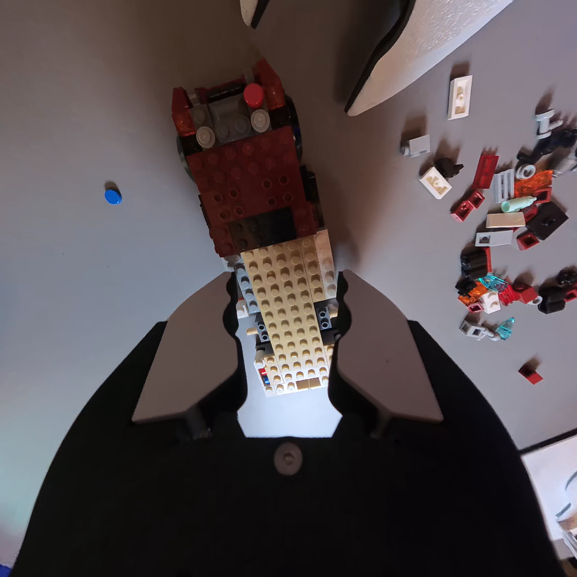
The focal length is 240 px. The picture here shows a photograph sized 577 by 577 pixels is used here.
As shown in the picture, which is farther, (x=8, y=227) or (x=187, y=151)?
(x=8, y=227)

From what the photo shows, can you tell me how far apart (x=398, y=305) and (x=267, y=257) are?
0.097 m

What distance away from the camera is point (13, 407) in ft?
0.674

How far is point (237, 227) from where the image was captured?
0.395ft

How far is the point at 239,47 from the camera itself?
0.374 feet

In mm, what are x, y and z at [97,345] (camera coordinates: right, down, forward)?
(-142, 42, 181)

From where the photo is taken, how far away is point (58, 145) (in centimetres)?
13.0

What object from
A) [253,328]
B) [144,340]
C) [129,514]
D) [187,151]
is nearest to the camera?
[129,514]

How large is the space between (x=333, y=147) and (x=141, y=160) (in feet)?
0.344

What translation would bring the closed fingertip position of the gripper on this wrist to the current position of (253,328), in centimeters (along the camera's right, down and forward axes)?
(-2.4, 3.5, 2.0)

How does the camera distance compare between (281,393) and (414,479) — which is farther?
(281,393)

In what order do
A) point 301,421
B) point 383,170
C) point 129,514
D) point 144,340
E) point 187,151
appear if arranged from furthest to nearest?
point 301,421 > point 383,170 > point 187,151 > point 144,340 > point 129,514

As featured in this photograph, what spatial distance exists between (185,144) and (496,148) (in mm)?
158

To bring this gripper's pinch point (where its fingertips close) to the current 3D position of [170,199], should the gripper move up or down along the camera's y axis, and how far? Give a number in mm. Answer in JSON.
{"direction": "up", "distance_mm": 44}

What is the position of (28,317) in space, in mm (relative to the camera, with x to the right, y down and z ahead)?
(-184, 21, 171)

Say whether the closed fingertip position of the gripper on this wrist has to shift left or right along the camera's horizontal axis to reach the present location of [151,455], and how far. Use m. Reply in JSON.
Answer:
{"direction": "left", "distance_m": 0.030}

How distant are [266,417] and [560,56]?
11.07 inches

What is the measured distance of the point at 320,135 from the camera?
127 mm

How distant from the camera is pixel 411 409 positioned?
0.062m

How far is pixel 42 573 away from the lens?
39mm

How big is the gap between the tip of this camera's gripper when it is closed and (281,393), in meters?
0.084

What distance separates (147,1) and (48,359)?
23.2 centimetres

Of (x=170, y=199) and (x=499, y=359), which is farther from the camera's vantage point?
(x=499, y=359)

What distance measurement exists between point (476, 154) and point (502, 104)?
23 mm

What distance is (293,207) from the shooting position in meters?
0.118

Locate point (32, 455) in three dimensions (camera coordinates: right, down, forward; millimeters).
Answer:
(-244, 159, 230)

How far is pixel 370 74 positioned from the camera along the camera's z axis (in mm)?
92
